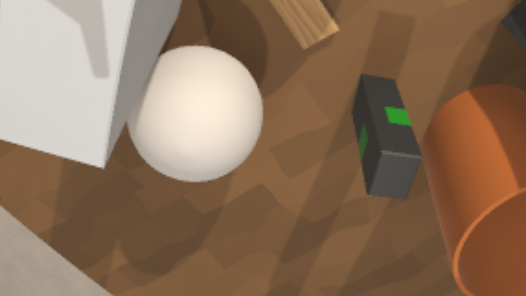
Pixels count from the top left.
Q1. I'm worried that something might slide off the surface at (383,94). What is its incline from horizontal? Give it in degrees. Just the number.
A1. 90

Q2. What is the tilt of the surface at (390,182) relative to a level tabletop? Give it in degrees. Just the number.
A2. 0

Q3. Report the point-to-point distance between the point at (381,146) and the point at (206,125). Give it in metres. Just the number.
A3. 0.075

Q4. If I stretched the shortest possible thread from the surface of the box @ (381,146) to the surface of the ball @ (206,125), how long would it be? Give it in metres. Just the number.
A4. 0.049

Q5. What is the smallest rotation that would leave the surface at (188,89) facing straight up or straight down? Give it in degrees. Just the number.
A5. 50

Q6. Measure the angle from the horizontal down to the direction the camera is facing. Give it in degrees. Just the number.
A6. 56

